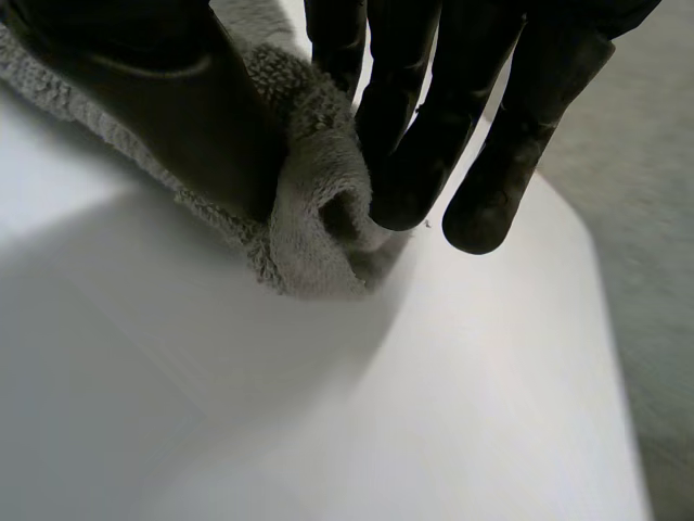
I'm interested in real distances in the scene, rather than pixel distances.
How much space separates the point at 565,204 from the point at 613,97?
0.135 meters

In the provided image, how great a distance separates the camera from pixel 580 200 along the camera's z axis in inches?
21.93

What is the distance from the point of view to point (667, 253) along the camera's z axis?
0.545 m

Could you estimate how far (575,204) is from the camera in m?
0.562

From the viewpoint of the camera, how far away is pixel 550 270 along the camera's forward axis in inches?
13.70

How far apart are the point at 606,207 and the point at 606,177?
0.133 ft

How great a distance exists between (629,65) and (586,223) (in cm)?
19.2

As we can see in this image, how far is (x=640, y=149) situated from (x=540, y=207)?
174 mm

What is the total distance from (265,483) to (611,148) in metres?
0.566

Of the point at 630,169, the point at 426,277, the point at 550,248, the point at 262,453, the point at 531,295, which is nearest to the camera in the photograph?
the point at 262,453

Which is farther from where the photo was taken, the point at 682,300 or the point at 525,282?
the point at 682,300

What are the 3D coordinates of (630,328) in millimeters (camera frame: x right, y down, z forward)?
(410, 102, 604)

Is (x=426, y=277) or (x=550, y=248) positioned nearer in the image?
(x=426, y=277)

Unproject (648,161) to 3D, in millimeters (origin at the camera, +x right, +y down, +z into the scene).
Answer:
(368, -115, 509)

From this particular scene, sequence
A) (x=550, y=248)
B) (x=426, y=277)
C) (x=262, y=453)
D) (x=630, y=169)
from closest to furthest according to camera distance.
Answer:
(x=262, y=453) < (x=426, y=277) < (x=550, y=248) < (x=630, y=169)

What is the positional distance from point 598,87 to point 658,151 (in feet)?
0.345

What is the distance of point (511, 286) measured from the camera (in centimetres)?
27.6

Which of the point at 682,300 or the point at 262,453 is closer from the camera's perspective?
the point at 262,453

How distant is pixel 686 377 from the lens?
23.76 inches

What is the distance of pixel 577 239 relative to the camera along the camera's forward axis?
485 mm

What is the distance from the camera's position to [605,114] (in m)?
0.505

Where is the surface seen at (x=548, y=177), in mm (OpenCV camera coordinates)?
(270, -105, 560)

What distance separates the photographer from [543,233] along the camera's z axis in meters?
0.398
